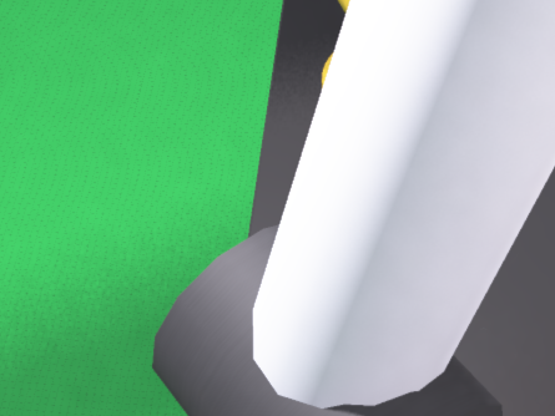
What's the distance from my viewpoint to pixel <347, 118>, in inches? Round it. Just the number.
12
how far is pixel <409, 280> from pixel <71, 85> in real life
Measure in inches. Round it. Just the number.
74
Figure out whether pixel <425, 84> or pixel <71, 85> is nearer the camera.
pixel <425, 84>
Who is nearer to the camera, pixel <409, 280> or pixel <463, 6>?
pixel <463, 6>
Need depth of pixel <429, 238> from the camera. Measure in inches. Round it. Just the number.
12
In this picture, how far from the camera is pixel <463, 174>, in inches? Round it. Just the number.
12
